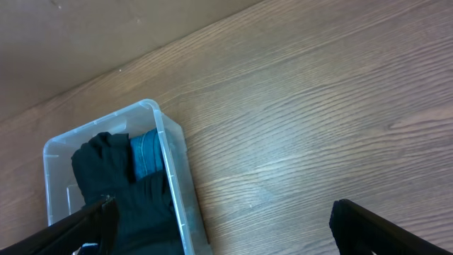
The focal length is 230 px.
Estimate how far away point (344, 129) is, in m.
0.452
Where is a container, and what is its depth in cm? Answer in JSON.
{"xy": [140, 117], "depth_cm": 46.3}
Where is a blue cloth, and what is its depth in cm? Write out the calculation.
Position in the image: (145, 144)
Opposite edges: (142, 135), (150, 174)
Apparent span = √((150 - 142)² + (174 - 135)²) = 40 px
Physical span ≈ 8.2 cm
Depth = focal length × physical span / apparent span = 230 × 8.2 / 40 = 47.1 cm
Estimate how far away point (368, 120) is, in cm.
44.3
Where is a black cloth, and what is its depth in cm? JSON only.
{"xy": [148, 231], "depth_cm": 41.0}
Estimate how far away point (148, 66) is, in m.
0.614
